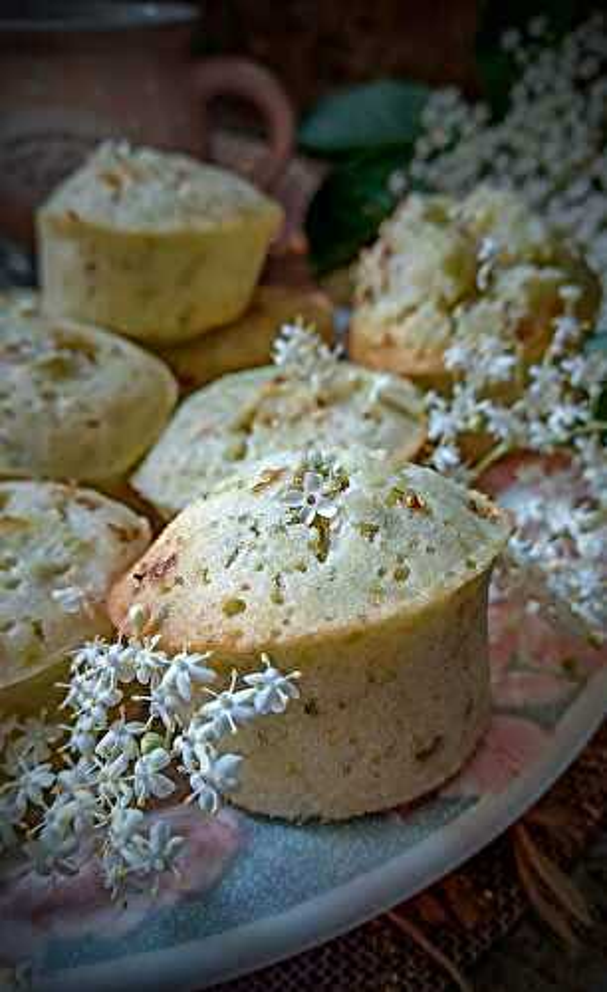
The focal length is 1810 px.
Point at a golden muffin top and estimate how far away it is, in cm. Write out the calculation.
Position in the image: (310, 550)
Opposite edges: (112, 598), (500, 514)
Apparent span = sqrt((500 - 112)^2 + (598 - 514)^2) = 397 px
True span ≈ 7.1 cm
Distance = focal length * true span / apparent span = 1810 * 7.1 / 397 = 32.4 cm
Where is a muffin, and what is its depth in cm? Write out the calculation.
Position in the image: (336, 620)
Opposite edges: (244, 469), (435, 786)
Apparent span = sqrt((435 - 244)^2 + (786 - 469)^2) = 370 px
True span ≈ 6.7 cm
Distance = focal length * true span / apparent span = 1810 * 6.7 / 370 = 32.8 cm
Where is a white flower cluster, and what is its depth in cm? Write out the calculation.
Position in the image: (316, 491)
Opposite edges: (308, 526), (324, 453)
Apparent span = sqrt((324 - 308)^2 + (526 - 453)^2) = 75 px
True span ≈ 1.4 cm
Distance = focal length * true span / apparent span = 1810 * 1.4 / 75 = 33.8 cm
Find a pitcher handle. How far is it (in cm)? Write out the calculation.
Position in the image: (260, 98)
Opposite edges: (215, 58), (288, 161)
Apparent span = sqrt((288 - 215)^2 + (161 - 58)^2) = 126 px
True span ≈ 3.9 cm
Distance = focal length * true span / apparent span = 1810 * 3.9 / 126 = 56.0 cm
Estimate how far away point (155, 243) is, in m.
0.438
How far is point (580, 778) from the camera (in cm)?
35.5
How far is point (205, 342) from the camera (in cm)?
46.6
